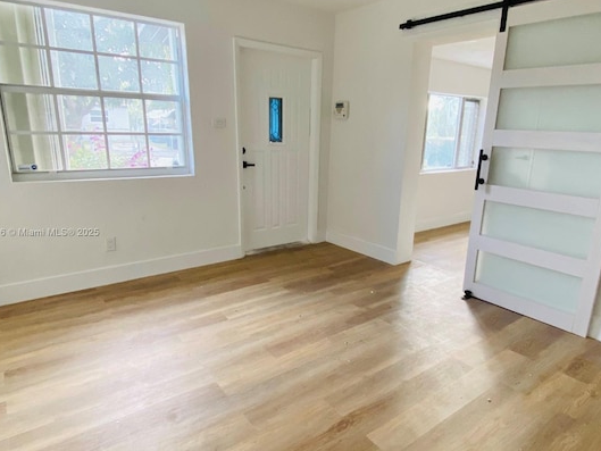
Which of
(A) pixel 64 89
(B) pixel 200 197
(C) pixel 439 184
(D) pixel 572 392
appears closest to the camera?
(D) pixel 572 392

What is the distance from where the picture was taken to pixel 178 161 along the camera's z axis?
3.72 m

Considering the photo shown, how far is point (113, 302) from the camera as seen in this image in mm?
3091

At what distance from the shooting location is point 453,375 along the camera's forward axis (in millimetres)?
2157

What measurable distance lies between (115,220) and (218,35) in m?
1.93

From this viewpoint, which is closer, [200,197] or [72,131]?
[72,131]

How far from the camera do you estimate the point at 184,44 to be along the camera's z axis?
344 cm

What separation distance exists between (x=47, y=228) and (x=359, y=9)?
358 centimetres

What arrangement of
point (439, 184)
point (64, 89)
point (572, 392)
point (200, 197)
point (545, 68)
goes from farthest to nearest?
1. point (439, 184)
2. point (200, 197)
3. point (64, 89)
4. point (545, 68)
5. point (572, 392)

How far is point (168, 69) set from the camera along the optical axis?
3526 millimetres

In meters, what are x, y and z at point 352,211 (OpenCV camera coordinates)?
(0.61, -0.16, 4.41)

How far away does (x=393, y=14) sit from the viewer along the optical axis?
3.66m

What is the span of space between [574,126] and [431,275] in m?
1.75

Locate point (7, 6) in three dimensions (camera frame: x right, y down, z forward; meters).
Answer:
(-2.10, -1.57, 2.87)

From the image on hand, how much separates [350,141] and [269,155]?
92cm

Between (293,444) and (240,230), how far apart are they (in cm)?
267

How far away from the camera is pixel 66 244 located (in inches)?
127

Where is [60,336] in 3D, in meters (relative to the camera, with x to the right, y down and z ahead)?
(-1.59, 0.74, 2.59)

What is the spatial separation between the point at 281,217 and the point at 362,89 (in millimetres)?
1684

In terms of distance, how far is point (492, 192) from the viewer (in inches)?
117

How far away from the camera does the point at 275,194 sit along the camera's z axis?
438 centimetres

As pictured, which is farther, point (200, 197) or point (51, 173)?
point (200, 197)

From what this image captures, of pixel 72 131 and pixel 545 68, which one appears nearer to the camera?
pixel 545 68
